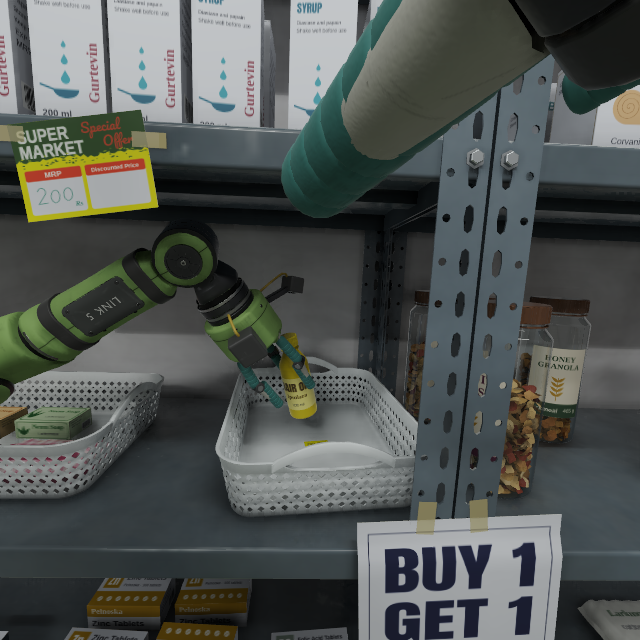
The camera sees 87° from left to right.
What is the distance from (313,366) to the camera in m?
0.721

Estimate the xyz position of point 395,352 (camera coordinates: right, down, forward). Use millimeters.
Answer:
(162, 70, 717)

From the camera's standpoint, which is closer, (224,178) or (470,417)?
(470,417)

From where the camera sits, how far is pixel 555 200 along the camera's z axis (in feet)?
1.542

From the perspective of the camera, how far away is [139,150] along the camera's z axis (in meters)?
0.278

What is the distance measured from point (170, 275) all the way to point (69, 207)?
0.322 ft

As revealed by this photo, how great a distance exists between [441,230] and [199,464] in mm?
444

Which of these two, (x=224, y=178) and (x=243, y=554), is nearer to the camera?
(x=243, y=554)

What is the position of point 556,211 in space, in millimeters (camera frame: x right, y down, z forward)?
(338, -155, 477)

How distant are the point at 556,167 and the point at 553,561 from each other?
38.6cm

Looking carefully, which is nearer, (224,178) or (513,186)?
(513,186)

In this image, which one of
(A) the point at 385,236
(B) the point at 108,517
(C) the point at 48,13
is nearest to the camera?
(C) the point at 48,13

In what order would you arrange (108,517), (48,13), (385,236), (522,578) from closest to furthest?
1. (48,13)
2. (522,578)
3. (108,517)
4. (385,236)

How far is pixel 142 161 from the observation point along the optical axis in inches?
11.00

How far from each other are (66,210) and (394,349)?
1.949ft

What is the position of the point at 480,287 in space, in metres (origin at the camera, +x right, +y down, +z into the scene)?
(0.146, -0.030, 0.303)

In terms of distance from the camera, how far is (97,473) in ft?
1.467

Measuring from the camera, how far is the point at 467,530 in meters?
0.340

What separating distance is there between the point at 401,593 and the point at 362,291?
1.607 ft

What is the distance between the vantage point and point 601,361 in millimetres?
740

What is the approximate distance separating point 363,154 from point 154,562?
43.4 cm

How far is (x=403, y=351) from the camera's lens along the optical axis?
2.369ft

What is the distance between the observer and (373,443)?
55.3 centimetres
